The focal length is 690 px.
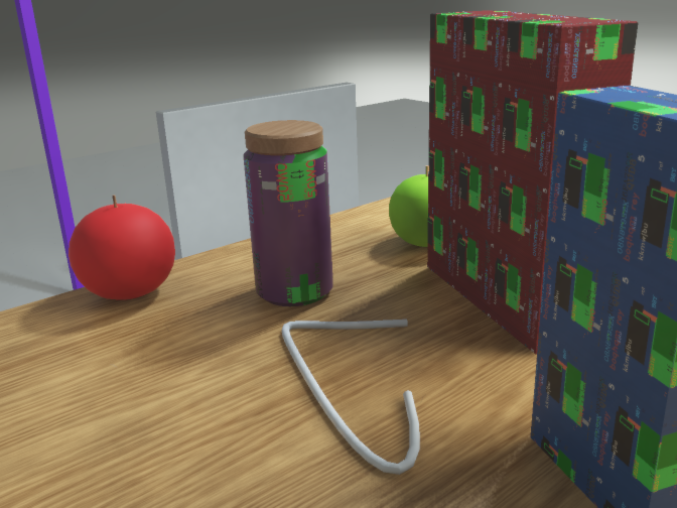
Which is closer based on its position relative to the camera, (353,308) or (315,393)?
(315,393)

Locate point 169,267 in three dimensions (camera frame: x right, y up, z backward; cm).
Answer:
(-14.0, -1.1, -58.0)

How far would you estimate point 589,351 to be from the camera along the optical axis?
326 mm

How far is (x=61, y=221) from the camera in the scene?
2.599 metres

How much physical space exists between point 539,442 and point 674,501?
87mm

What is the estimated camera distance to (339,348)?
0.497m

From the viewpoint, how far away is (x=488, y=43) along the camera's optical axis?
18.50 inches

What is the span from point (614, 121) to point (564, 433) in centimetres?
16.6

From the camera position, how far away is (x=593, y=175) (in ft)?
0.995

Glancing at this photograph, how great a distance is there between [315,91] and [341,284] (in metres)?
2.228

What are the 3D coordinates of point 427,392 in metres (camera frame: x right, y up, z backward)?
(0.057, -0.088, -0.440)

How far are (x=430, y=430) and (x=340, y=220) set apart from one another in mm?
379

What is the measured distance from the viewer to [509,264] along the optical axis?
1.606ft

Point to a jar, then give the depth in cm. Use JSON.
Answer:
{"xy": [288, 211], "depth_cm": 52.4}

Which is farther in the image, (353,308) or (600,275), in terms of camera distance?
(353,308)

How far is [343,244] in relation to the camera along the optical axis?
26.97 inches

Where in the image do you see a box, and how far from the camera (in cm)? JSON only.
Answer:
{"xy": [505, 146], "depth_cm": 47.0}

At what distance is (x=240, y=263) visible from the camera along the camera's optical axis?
0.650 m

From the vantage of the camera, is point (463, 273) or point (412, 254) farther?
point (412, 254)
